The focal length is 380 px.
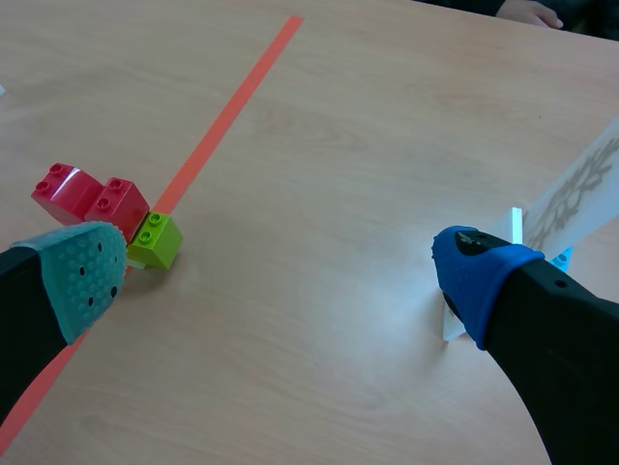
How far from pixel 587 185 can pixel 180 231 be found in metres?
0.332

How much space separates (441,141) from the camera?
0.417m

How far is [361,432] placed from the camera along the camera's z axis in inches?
10.96

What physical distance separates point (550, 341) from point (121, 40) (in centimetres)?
60.5

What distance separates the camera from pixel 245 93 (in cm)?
45.6

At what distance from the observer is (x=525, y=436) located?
277mm

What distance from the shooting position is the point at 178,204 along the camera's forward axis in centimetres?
37.7

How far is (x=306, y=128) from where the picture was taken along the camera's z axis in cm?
42.7

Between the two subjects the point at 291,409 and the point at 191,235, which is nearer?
the point at 291,409

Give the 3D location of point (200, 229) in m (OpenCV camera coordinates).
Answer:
(-0.110, -0.002, 0.363)

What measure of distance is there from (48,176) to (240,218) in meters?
0.158

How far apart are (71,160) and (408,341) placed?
15.46 inches

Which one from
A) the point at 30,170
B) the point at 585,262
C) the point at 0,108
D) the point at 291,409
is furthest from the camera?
the point at 0,108

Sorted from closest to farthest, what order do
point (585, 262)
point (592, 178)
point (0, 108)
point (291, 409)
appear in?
1. point (592, 178)
2. point (291, 409)
3. point (585, 262)
4. point (0, 108)

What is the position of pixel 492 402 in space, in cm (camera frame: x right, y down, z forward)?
(13.7, 13.2, 28.8)

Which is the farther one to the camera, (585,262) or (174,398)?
(585,262)

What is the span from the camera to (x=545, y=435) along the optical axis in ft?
0.248

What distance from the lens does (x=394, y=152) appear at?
1.345ft

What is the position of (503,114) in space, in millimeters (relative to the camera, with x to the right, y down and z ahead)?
(219, -135, 437)

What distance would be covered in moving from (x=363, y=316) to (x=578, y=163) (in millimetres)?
204

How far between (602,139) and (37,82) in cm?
60.0

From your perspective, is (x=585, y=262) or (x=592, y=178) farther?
(x=585, y=262)

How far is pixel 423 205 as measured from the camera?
0.376 m
